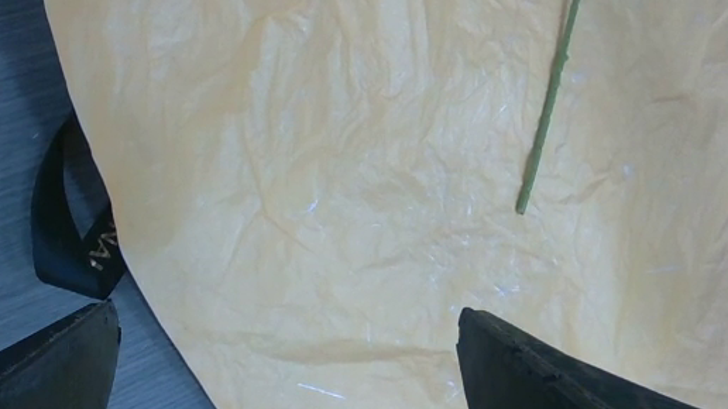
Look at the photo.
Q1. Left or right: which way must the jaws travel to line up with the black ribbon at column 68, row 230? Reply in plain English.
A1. In the photo, the black ribbon at column 68, row 230 is found to the left of the gripper.

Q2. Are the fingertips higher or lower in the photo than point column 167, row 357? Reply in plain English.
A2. The fingertips are higher in the photo.

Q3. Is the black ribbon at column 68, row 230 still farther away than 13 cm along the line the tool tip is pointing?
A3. No

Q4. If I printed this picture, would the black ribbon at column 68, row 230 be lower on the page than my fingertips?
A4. No.

